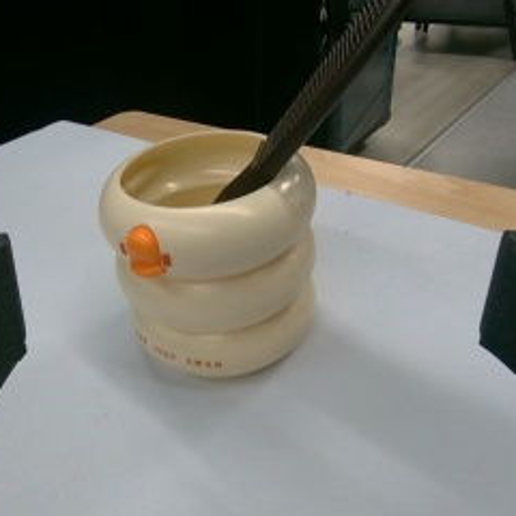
width across the cup (cm): 9.4
camera depth of the cup (cm): 19.1
